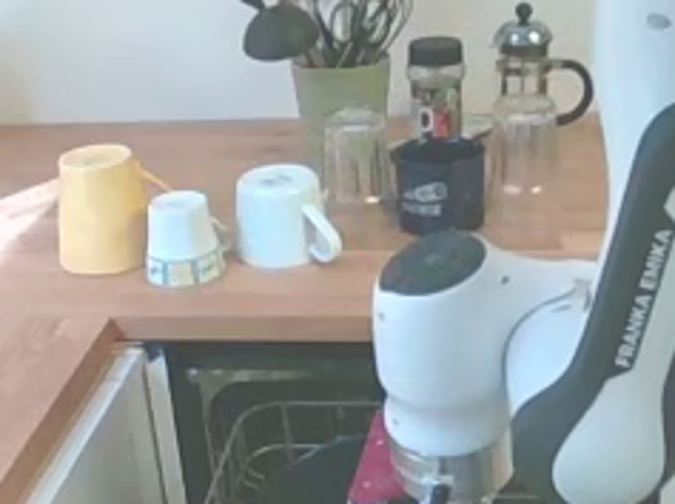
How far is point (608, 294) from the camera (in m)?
0.605
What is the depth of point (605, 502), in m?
0.647
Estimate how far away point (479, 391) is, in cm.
72.7
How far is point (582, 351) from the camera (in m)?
0.623
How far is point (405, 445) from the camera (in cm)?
76.4
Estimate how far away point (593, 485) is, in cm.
64.0
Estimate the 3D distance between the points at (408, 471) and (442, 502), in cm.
3.3
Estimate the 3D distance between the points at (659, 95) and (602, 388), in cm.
16.2
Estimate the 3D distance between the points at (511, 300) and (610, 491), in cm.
13.4
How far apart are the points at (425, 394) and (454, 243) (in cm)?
9.8
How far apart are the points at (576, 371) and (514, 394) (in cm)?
7.2
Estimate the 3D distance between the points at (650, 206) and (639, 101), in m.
0.055
